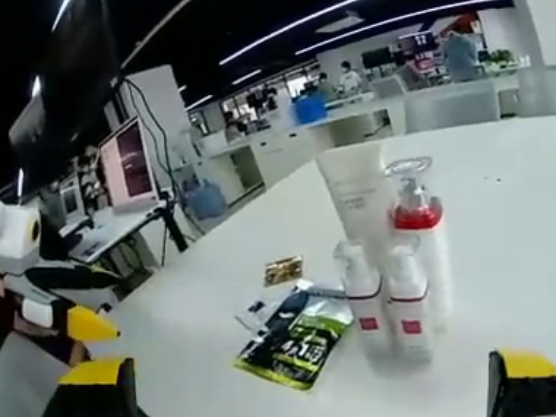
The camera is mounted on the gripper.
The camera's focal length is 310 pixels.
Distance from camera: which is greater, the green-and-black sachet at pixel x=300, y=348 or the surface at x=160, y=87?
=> The surface at x=160, y=87
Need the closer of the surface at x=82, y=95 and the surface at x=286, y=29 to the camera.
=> The surface at x=82, y=95
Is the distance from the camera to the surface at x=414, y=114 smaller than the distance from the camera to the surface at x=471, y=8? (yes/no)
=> Yes
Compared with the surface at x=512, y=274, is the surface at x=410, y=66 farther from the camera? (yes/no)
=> Yes
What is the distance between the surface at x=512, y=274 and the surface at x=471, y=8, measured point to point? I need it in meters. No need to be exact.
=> Approx. 5.9 m
